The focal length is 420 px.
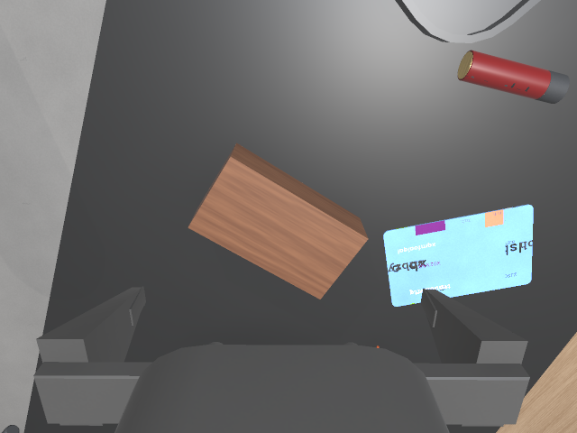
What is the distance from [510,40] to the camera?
0.207 metres

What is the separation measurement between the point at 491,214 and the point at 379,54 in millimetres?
112

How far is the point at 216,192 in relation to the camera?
20.8cm

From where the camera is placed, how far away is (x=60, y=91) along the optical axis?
215 mm

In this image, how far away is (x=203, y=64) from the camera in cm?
21.0

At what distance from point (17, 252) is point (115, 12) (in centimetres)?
15.1

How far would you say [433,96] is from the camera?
217 mm

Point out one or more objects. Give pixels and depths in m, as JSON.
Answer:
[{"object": "battery", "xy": [513, 77], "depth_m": 0.200}, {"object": "block", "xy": [279, 223], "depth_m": 0.215}, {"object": "card", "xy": [461, 254], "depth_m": 0.253}]

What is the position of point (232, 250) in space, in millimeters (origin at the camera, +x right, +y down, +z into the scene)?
(-29, 18, 221)

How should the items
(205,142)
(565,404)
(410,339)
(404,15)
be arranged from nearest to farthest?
(404,15)
(205,142)
(410,339)
(565,404)

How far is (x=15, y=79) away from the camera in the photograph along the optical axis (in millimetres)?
213

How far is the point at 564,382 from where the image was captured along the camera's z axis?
127.9cm

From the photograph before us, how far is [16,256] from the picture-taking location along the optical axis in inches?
9.93

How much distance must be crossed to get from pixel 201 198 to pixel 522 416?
4.892 feet

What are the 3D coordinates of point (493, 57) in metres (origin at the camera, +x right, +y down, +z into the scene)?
(0.097, -0.075, 0.200)

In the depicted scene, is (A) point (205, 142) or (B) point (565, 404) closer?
(A) point (205, 142)

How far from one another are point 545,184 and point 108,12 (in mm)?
245
